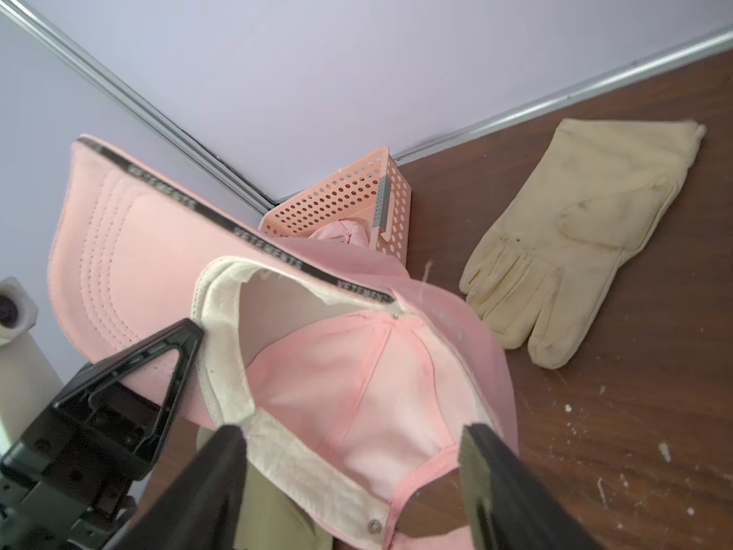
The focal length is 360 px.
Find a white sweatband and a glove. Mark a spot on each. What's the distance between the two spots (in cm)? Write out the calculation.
White sweatband: pixel (227, 359), depth ~ 21.9 cm
Glove: pixel (582, 226), depth ~ 33.0 cm
Difference in the image plane ~ 30.3 cm
Depth difference = 33.0 - 21.9 = 11.1 cm
Total distance = sqrt(difference in the image plane**2 + depth difference**2) = sqrt(30.3**2 + 11.1**2) = 32.3 cm
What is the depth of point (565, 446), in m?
0.267
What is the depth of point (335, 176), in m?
0.585
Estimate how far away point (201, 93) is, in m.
0.659
